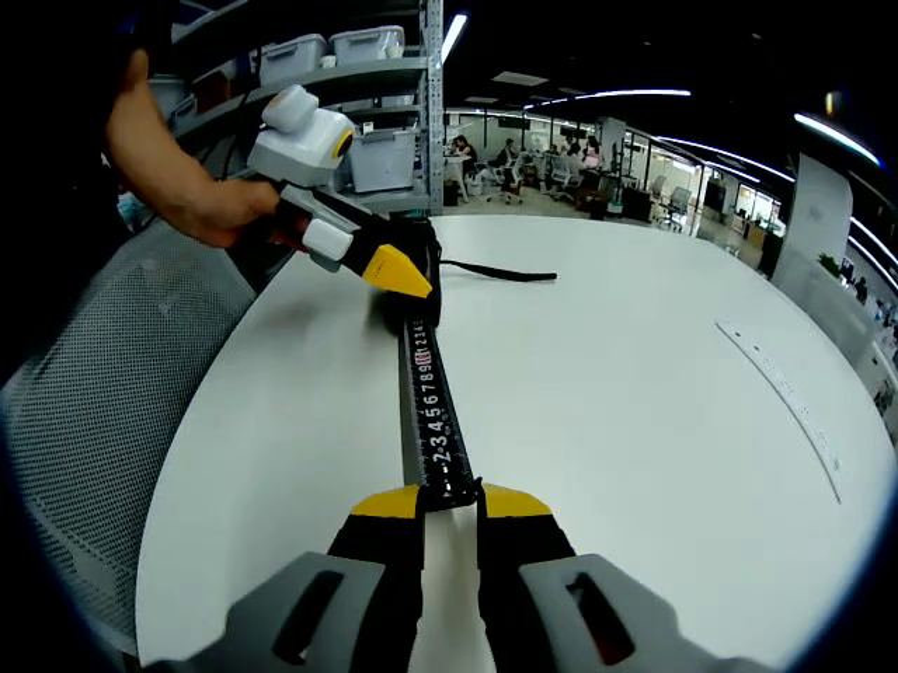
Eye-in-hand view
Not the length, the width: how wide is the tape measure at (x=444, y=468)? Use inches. 0.9 in
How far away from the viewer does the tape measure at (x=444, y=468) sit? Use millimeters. 121 mm
